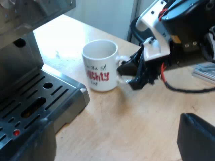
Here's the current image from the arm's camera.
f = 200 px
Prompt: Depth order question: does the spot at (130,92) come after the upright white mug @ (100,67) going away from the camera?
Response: Yep.

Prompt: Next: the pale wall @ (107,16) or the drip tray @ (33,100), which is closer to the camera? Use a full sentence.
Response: Depth-wise, of the pale wall @ (107,16) and the drip tray @ (33,100), the nearer is the drip tray.

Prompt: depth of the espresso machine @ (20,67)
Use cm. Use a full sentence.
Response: From the viewpoint of this photo, the espresso machine @ (20,67) is 41.2 centimeters away.

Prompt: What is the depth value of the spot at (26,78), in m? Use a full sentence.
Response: Along the camera's viewing axis, the spot at (26,78) is 0.429 meters out.

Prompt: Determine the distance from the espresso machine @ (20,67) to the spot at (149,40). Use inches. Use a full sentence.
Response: The distance from the espresso machine @ (20,67) to the spot at (149,40) is 10.2 inches.

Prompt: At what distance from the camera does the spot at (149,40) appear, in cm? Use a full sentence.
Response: The z-distance from the camera to the spot at (149,40) is 37.7 centimeters.

